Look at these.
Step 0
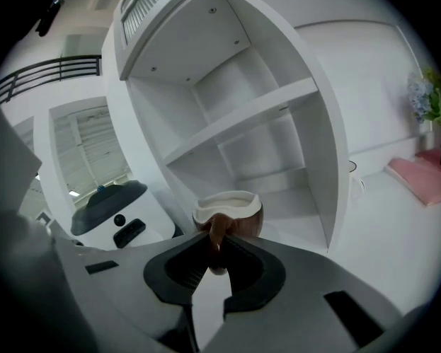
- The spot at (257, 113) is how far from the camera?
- 104 millimetres.
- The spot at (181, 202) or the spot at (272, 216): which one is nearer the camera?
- The spot at (181, 202).
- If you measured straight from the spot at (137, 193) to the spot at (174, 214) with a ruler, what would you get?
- 414 millimetres.
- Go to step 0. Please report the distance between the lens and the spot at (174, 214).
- 811 millimetres.
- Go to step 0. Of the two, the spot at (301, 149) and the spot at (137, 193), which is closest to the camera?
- The spot at (301, 149).
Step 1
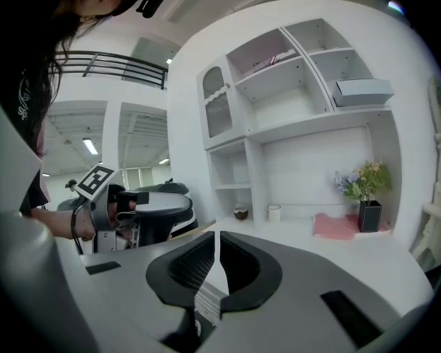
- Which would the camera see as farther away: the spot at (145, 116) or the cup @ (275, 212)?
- The spot at (145, 116).
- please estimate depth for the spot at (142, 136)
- 2562 millimetres.
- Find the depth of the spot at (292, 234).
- 428 millimetres.
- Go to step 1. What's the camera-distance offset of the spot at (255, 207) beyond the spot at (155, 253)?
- 470 millimetres.
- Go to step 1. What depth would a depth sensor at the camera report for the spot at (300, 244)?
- 349 millimetres.
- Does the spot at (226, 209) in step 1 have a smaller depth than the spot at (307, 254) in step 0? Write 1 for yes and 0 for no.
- 0
